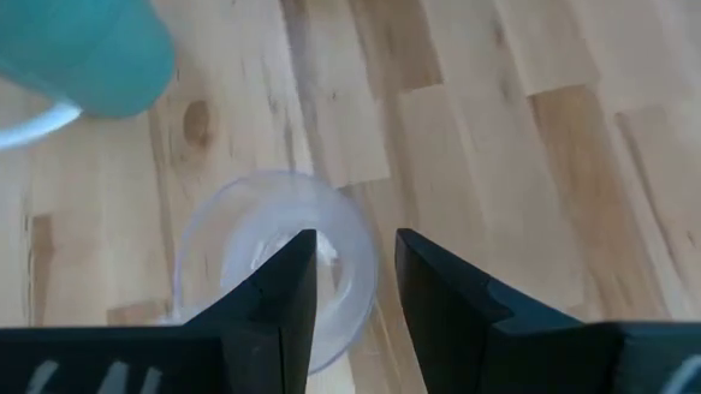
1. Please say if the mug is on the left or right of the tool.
left
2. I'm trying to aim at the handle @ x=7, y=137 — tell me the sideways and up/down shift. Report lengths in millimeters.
170 mm left and 7 mm up
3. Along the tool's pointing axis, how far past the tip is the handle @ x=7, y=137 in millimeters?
about 93 mm
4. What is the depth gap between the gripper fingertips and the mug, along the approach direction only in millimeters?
about 80 mm
